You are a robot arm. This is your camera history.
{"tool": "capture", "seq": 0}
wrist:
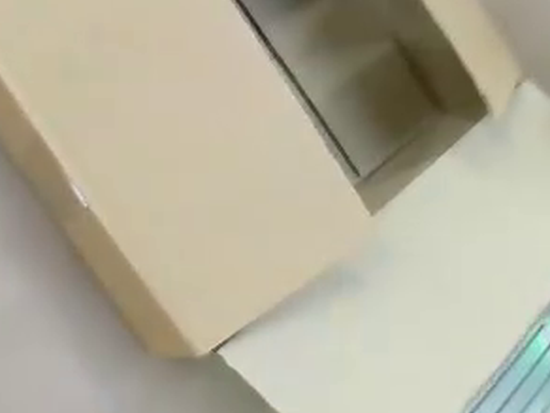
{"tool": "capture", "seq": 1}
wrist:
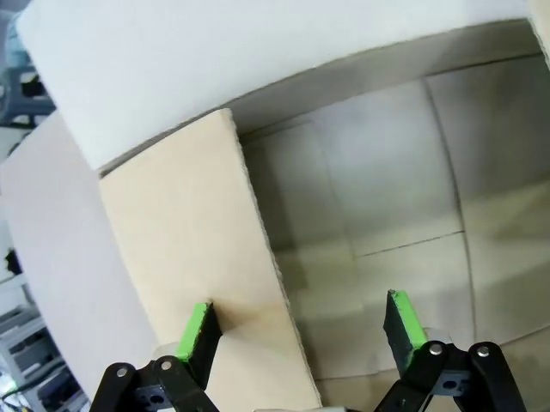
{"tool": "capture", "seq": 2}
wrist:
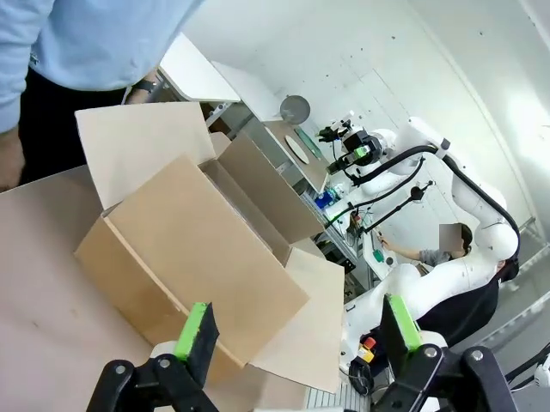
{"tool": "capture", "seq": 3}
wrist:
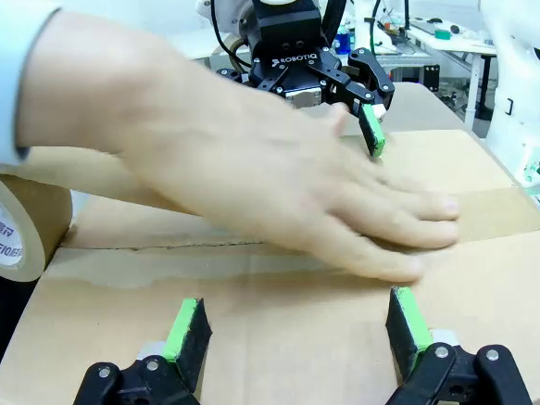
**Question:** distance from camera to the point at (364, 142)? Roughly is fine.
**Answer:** 278mm or so.

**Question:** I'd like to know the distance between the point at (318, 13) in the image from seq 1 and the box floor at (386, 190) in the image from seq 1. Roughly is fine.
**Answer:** approx 151mm

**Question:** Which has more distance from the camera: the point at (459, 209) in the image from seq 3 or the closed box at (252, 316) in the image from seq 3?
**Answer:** The point at (459, 209) in the image from seq 3.

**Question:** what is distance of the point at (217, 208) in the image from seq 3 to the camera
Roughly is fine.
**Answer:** It's about 139mm away.

